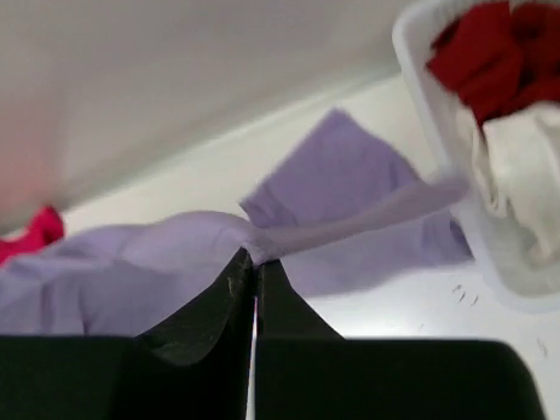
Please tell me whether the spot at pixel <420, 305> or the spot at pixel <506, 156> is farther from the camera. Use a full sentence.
When the spot at pixel <420, 305> and the spot at pixel <506, 156> are compared by camera distance, the farther is the spot at pixel <420, 305>.

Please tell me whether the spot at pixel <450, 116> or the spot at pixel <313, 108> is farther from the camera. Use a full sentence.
When the spot at pixel <450, 116> and the spot at pixel <313, 108> are compared by camera distance, the farther is the spot at pixel <313, 108>.

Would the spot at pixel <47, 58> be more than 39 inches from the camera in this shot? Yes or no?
No.

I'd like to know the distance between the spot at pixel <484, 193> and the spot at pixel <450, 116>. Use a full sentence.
The spot at pixel <484, 193> and the spot at pixel <450, 116> sit about 3.7 inches from each other.

